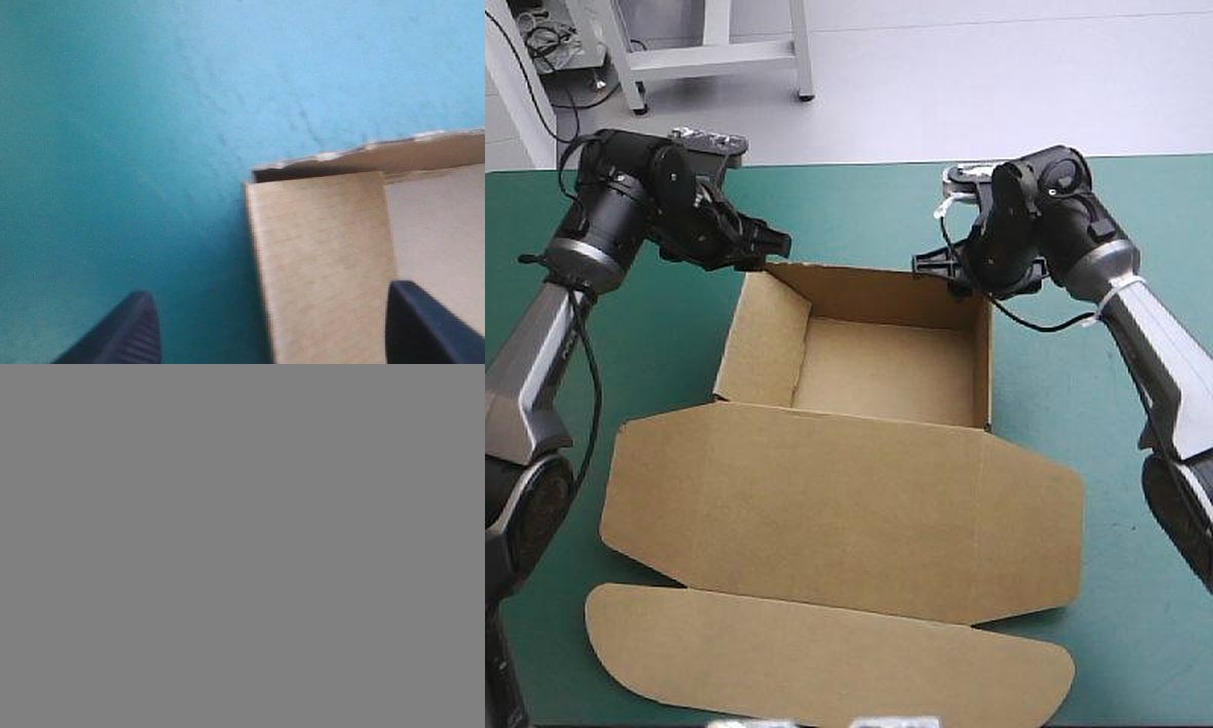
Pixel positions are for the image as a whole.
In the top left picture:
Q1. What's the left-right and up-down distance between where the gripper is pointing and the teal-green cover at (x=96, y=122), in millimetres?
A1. left by 95 mm, then up by 6 mm

